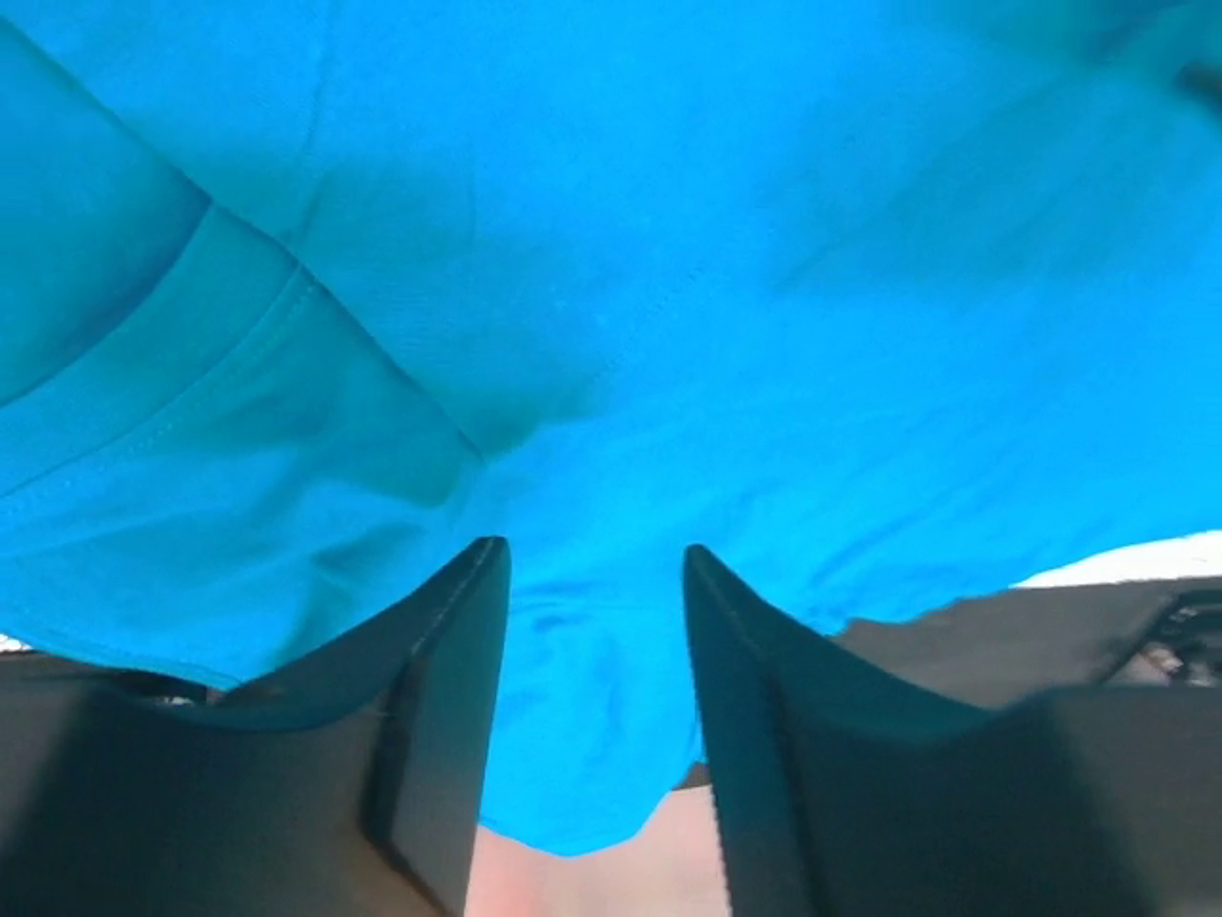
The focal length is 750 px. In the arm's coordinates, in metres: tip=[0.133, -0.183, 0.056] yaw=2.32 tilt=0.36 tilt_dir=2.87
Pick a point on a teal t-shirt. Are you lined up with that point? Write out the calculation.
Teal t-shirt: pixel (833, 295)
Spot straight below the gripper: (538, 434)
Error right in the image ~ 0.073 m
Error up in the image ~ 0.028 m
Image right, in the arm's axes = (cos(yaw), sin(yaw)) = (cos(2.32), sin(2.32)) = (-0.681, 0.732)
Image up, in the arm's axes = (-sin(yaw), cos(yaw)) = (-0.732, -0.681)
Move = error right * image right + error up * image up = 0.073 * (-0.681, 0.732) + 0.028 * (-0.732, -0.681) = (-0.070, 0.034) m
Target = tip + move = (0.133, -0.183) + (-0.070, 0.034) = (0.063, -0.149) m
Distance to move = sqrt((-0.070)**2 + 0.034**2) = 0.078 m
Lined up (within 0.02 m)? 0.078 >= 0.02, so no
